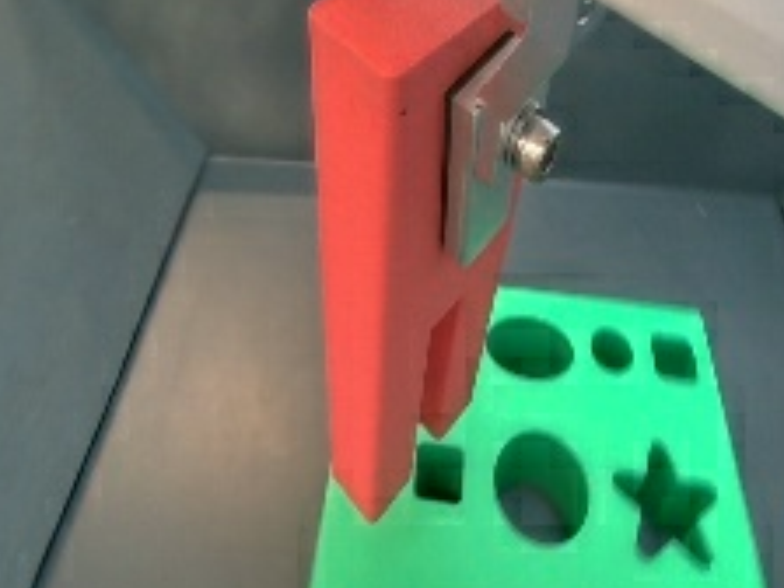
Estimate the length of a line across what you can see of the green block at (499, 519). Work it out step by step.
Physical size ≈ 22.7 cm
Edges: (323, 519), (747, 519)
Size in the image = 747 - 323 = 424 px
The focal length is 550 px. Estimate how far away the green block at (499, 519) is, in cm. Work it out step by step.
Distance from the camera = focal length · physical size / size in the image = 550 · 22.7 / 424 = 29.4 cm
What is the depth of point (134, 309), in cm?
41.7
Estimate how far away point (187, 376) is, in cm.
39.5
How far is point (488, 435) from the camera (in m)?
0.317
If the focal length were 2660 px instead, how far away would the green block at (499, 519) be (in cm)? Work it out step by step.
Distance from the camera = focal length · physical size / size in the image = 2660 · 22.7 / 424 = 142.4 cm
